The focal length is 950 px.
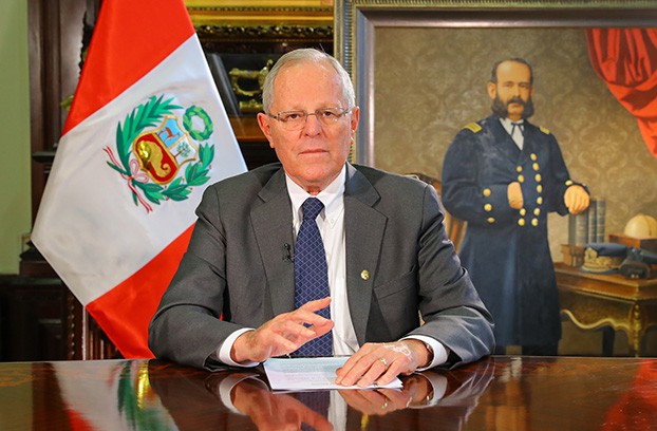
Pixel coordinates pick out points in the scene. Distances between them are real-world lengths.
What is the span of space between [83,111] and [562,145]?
1910 millimetres

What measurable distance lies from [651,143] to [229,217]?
214 cm

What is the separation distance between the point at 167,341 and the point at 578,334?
2248 millimetres

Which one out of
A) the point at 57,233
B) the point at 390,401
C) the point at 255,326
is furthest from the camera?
the point at 57,233

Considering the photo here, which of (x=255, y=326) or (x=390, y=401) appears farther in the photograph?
(x=255, y=326)

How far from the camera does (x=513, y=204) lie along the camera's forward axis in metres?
3.89

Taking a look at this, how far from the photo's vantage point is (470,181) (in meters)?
3.91

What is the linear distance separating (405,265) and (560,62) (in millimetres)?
1780

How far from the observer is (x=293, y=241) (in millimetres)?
2482

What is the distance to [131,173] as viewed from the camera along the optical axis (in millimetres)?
3480

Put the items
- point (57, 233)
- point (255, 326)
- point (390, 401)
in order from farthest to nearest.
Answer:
point (57, 233) → point (255, 326) → point (390, 401)

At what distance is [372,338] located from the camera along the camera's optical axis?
2455 millimetres

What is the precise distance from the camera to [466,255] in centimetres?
393

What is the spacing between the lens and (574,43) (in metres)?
3.89

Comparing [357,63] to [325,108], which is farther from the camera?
[357,63]

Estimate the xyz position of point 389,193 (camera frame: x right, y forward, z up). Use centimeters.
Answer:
(17, 259, 6)

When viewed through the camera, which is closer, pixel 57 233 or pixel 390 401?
pixel 390 401

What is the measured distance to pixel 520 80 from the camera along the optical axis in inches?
153

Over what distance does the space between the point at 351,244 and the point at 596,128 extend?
1821mm

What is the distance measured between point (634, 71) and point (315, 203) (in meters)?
1.94

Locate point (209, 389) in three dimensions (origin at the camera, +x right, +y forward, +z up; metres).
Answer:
(-0.23, 1.81, -0.33)

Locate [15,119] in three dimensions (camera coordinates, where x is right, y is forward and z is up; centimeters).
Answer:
(-150, 453, 46)

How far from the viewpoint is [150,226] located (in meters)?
3.46
